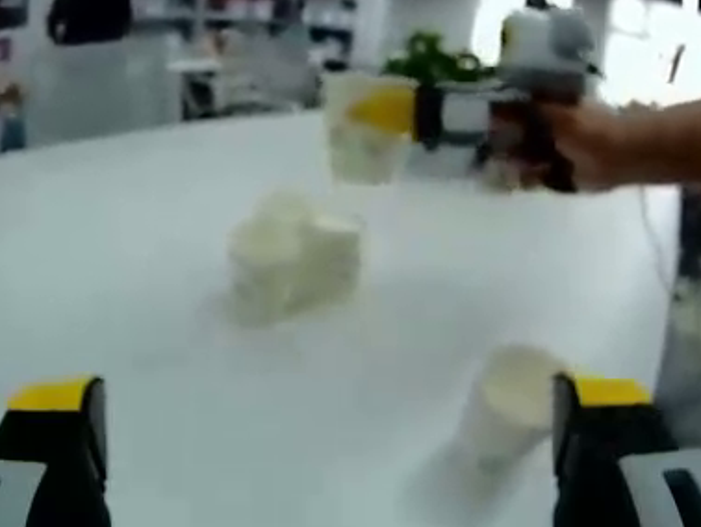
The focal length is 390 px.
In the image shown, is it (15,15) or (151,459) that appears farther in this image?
(15,15)

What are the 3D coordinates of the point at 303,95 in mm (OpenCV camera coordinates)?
(-322, -1169, 2578)

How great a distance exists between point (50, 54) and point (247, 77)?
6.466 ft

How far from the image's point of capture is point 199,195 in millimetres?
619

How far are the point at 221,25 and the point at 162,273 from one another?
17.153ft

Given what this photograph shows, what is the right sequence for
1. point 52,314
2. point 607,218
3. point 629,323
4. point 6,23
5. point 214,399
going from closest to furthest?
point 214,399, point 52,314, point 629,323, point 607,218, point 6,23

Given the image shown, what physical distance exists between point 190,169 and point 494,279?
0.59 meters

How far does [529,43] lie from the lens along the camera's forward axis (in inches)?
9.29

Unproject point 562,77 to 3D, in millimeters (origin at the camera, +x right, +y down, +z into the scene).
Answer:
(161, -130, 238)

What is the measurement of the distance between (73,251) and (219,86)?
2.48 meters

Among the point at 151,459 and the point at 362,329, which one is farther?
the point at 362,329

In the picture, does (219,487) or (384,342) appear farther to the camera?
(384,342)

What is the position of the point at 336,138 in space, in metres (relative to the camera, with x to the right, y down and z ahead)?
(-0.010, -0.098, 0.299)

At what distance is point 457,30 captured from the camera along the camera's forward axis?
17.374ft

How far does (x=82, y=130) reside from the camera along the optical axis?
829 mm

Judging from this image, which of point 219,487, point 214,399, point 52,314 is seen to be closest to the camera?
point 219,487

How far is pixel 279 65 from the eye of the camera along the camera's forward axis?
2507mm

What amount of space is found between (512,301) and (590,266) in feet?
0.72

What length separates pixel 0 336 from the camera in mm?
281

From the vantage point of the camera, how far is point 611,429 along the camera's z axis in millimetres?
78

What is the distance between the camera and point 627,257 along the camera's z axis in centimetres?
61.6

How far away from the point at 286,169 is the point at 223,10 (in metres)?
4.94

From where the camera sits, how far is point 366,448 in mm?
283
